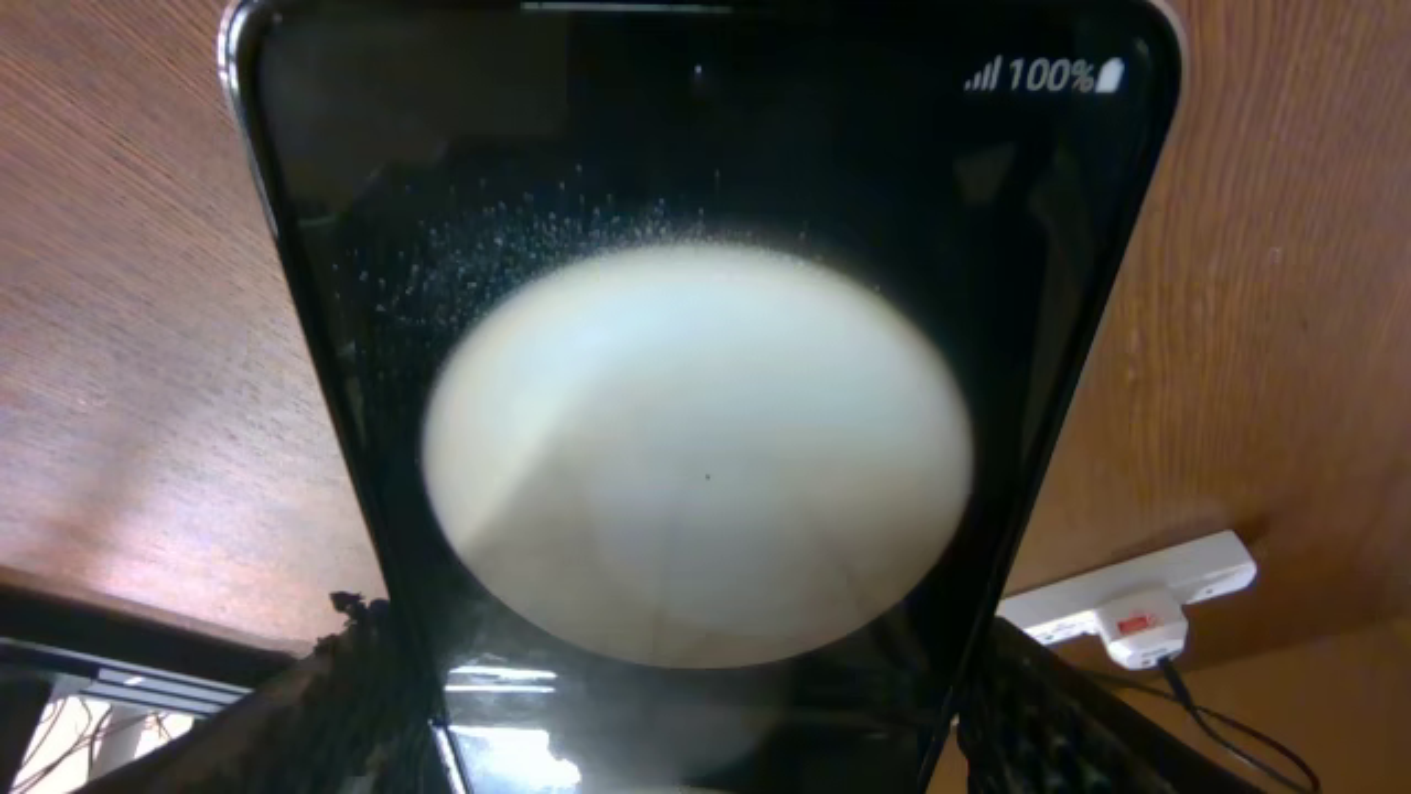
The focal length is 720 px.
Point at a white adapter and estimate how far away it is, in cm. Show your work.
Position in the image: (1118, 603)
Edges: (1119, 563), (1150, 664)
Span in pixels = √((1150 − 1119)² + (664 − 563)²) = 106 px
Real span ≈ 6.6 cm
Distance from the camera = focal length × real span ÷ span in pixels = 720 × 6.6 ÷ 106 = 44.8 cm
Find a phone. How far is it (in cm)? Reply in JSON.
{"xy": [909, 144], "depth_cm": 5.7}
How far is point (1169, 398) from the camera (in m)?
0.337
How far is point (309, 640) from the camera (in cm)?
41.5
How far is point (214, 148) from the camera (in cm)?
18.2
